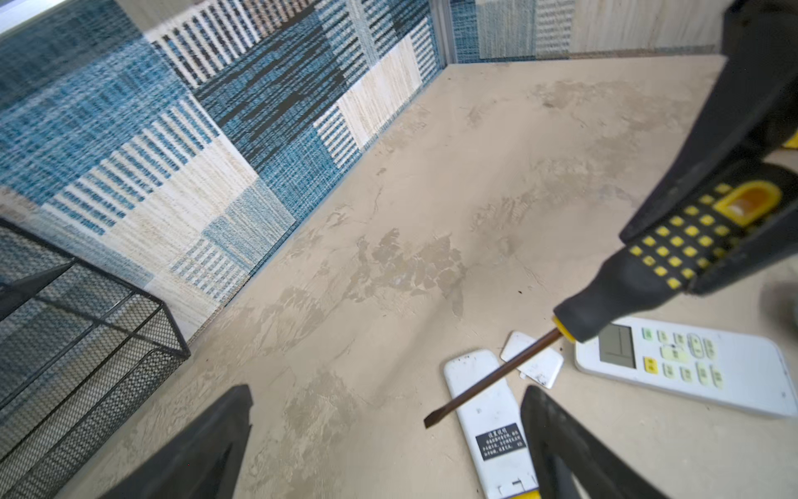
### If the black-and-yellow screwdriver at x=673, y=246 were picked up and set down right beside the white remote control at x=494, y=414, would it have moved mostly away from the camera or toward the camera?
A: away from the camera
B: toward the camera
A

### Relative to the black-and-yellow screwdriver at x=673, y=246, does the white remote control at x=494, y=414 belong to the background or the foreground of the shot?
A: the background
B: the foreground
A

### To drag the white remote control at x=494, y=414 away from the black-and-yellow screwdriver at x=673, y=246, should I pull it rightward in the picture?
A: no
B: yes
A

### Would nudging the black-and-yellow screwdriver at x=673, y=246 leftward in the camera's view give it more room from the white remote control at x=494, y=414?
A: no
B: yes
A

